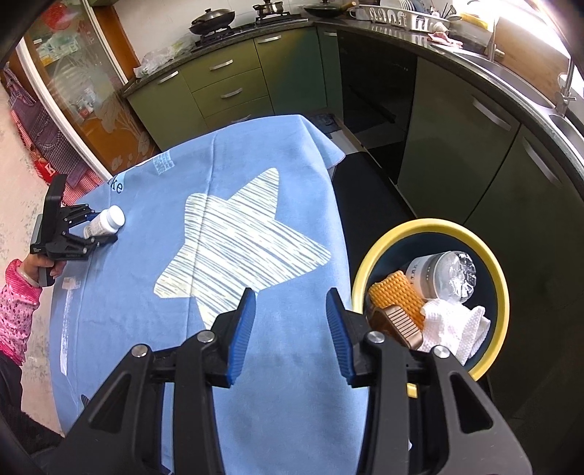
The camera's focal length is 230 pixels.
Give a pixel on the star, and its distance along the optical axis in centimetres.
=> (x=237, y=249), 24 cm
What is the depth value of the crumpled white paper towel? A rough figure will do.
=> 20 cm
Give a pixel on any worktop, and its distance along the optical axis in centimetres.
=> (x=292, y=383), 17 cm
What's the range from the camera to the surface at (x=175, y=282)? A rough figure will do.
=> 24 cm
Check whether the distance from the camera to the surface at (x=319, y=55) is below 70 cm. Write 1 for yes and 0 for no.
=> 0
